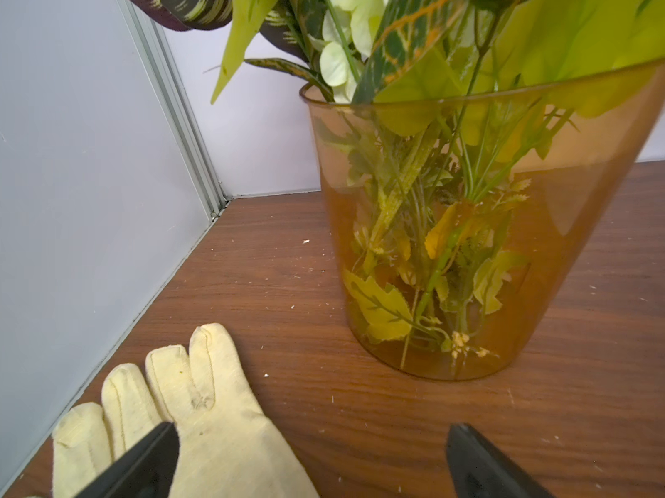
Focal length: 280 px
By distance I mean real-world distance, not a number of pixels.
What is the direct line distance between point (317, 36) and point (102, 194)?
33.0 centimetres
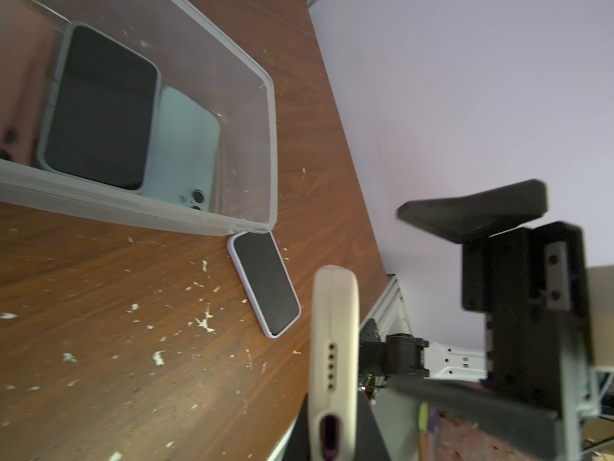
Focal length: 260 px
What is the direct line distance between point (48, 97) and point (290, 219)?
30.9 centimetres
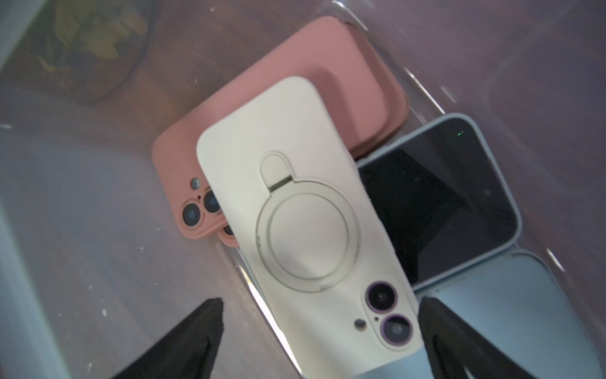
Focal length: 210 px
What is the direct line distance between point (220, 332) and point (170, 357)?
2.2 centimetres
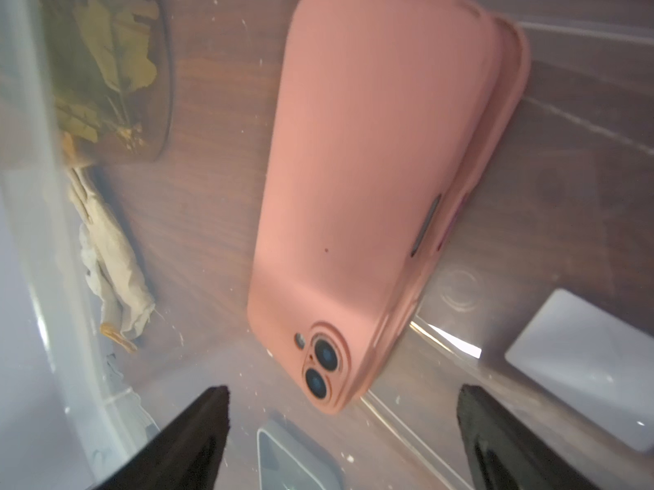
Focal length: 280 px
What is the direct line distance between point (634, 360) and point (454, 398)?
5.9 centimetres
